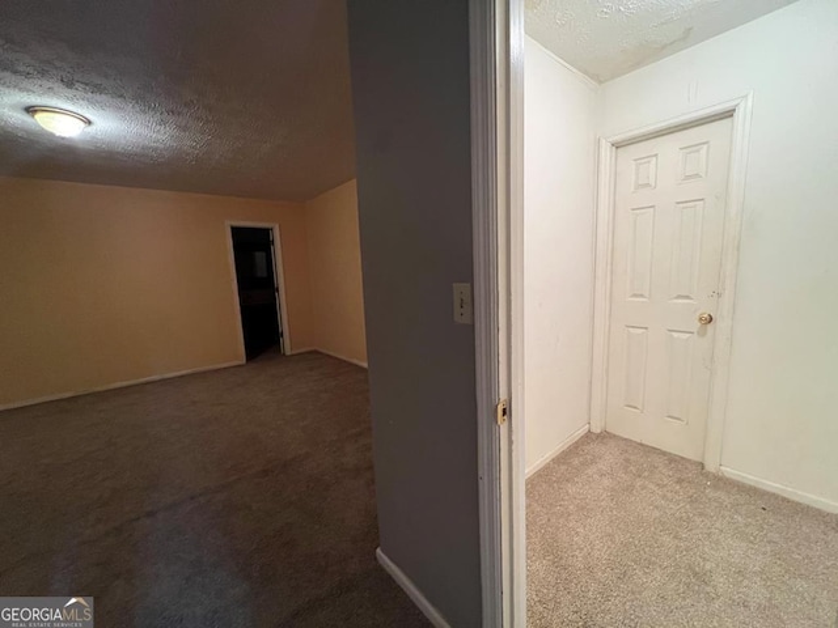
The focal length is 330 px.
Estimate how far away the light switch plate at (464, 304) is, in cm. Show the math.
Opposite edges: (462, 282), (463, 324)
Actual size ≈ 11.0 cm
Size in pixels = √((463 - 462)² + (324 - 282)²) = 42 px
Distance = focal length × actual size / size in pixels = 330 × 11.0 / 42 = 86.4 cm
